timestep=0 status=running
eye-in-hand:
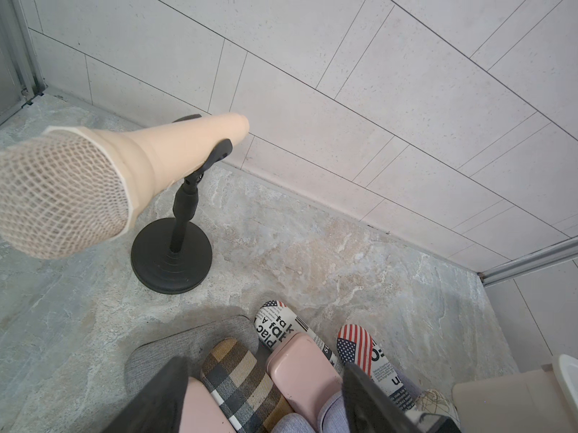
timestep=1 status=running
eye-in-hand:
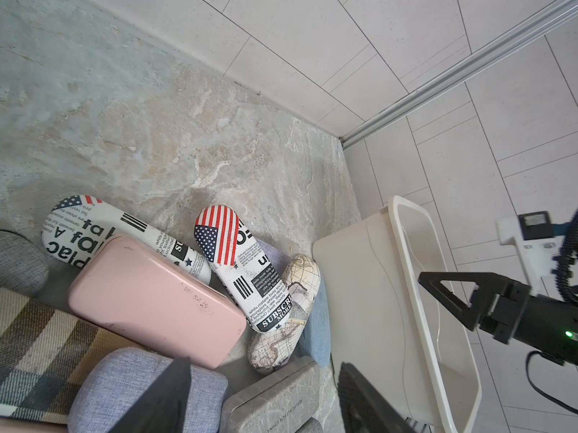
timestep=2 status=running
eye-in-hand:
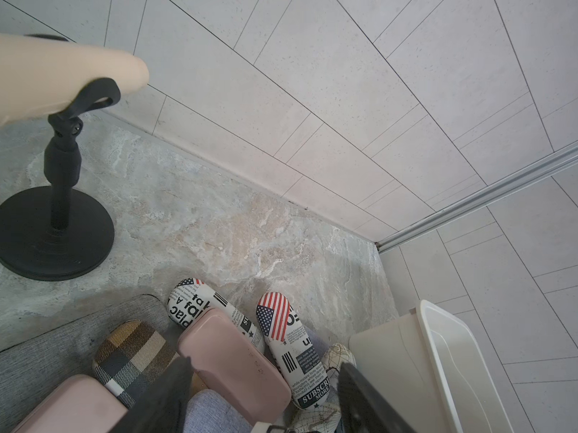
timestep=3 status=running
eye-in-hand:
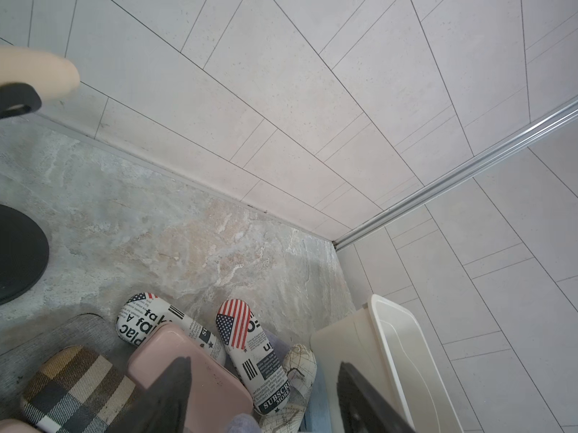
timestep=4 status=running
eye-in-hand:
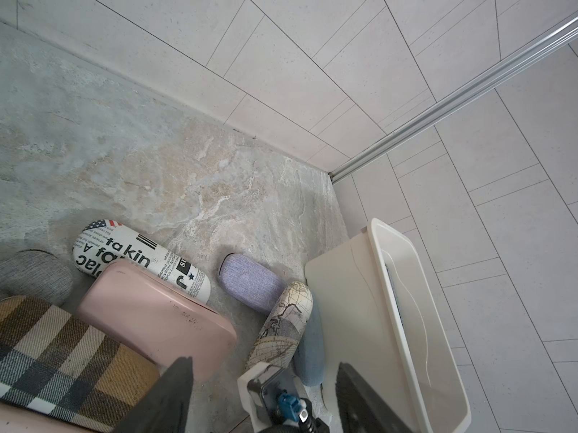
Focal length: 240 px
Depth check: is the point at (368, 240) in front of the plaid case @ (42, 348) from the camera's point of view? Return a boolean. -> False
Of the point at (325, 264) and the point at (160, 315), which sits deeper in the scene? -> The point at (325, 264).
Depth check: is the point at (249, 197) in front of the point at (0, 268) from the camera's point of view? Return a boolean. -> False
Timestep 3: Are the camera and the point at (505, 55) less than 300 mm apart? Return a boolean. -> False
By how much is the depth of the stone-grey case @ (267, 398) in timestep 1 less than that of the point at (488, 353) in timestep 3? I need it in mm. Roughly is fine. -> 336 mm.
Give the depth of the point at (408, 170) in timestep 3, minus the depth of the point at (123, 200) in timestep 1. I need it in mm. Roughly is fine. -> 437 mm.
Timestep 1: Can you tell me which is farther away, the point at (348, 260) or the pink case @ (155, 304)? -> The point at (348, 260).
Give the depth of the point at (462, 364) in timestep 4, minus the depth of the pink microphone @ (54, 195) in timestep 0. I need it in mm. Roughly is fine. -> 519 mm.
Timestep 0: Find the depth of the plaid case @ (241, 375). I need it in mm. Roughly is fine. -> Around 258 mm.
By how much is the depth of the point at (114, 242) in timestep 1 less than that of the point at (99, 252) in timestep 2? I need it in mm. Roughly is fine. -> 87 mm.
